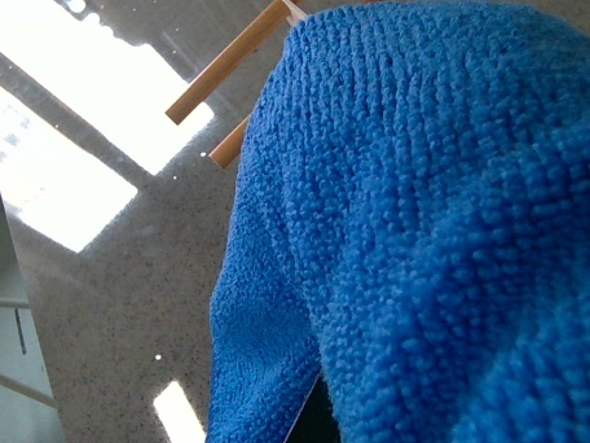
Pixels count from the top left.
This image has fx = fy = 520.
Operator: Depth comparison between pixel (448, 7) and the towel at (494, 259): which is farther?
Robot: pixel (448, 7)
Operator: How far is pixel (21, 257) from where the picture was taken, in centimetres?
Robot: approximately 65.0 cm
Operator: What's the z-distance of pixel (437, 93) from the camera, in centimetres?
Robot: approximately 6.9 cm
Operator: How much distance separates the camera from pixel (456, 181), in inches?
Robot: approximately 2.4 in
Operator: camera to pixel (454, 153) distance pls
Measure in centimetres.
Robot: approximately 6.3 cm
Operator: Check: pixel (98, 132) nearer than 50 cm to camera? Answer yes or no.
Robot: no
